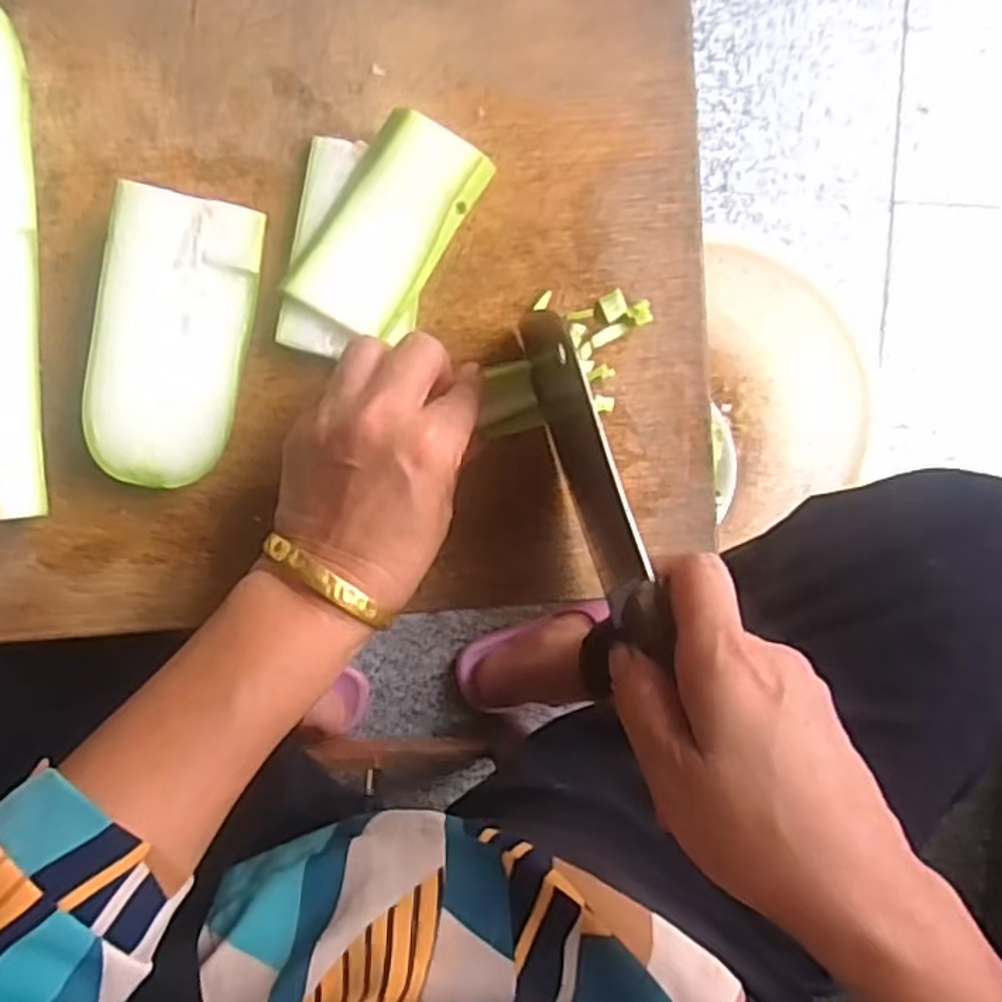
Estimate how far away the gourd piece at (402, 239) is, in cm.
35.2
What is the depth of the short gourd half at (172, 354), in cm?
34.7
